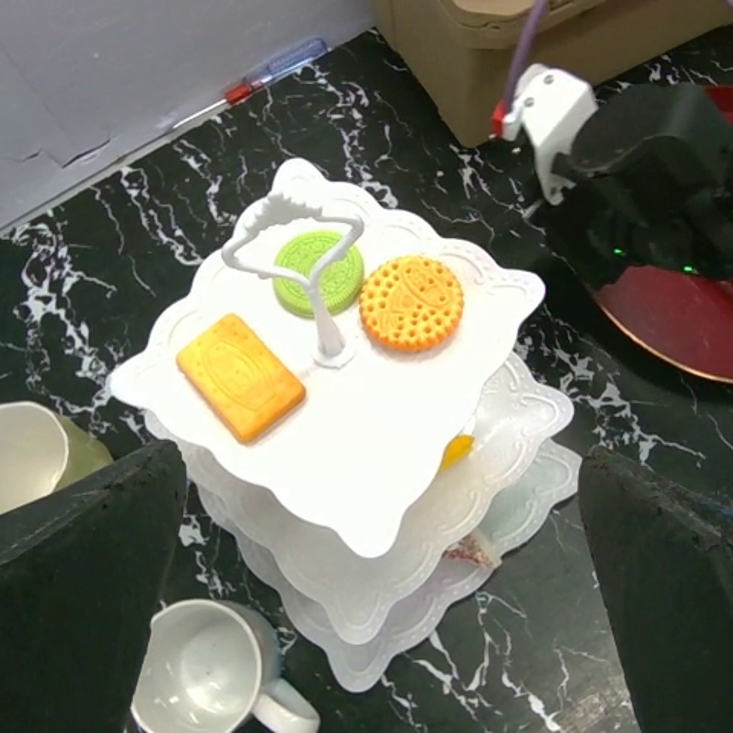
- With the yellow rectangular biscuit at 242,377 as the goal, is the required motion of the orange round biscuit at 413,293 to the left or to the right in the image?
- Left
- Does the yellow rectangular biscuit at 242,377 measure more than 20 mm in width? (Y/N)
- Y
- With an aperture of 21 mm, is the gripper too narrow for the orange round biscuit at 413,293? (Y/N)
- Y
